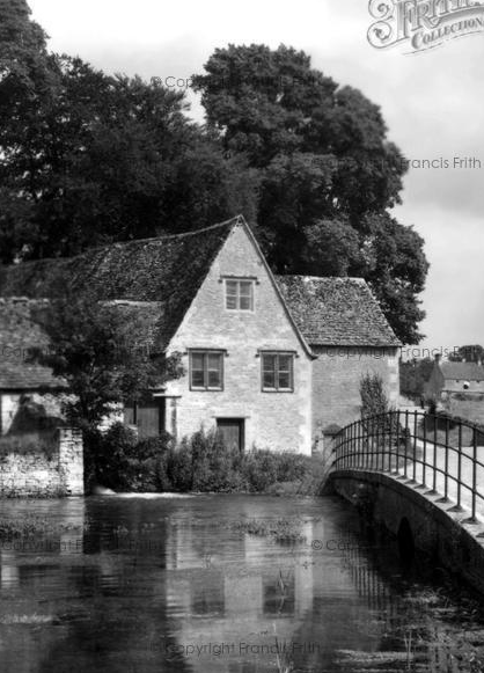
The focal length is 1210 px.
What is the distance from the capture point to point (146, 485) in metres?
36.9

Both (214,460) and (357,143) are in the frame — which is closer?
(214,460)

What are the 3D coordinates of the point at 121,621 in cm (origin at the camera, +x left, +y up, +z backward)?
(153, -359, -1519)

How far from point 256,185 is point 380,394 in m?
12.0

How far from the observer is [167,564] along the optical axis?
2051 cm

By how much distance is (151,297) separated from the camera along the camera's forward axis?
4609cm

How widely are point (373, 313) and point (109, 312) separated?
19926 millimetres

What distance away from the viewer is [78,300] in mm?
35360

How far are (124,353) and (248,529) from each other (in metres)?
10.8

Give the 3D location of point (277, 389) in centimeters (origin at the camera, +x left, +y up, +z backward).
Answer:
(-131, -197, -4468)

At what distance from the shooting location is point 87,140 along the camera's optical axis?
5855cm

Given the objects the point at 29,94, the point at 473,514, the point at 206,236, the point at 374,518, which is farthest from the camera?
the point at 29,94

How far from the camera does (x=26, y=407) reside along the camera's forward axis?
126ft

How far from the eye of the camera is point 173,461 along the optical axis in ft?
122

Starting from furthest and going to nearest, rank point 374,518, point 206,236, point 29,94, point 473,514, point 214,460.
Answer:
point 29,94 → point 206,236 → point 214,460 → point 374,518 → point 473,514

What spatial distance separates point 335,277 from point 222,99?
1281cm

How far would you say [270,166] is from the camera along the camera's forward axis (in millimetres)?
59561

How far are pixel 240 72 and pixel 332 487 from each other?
116 feet

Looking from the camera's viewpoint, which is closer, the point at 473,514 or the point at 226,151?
the point at 473,514

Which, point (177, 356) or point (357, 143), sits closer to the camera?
point (177, 356)

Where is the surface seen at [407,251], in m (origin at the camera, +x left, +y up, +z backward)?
(-8.82, 4.52, -64.75)

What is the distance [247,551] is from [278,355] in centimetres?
2283

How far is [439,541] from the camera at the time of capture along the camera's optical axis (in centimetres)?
1903
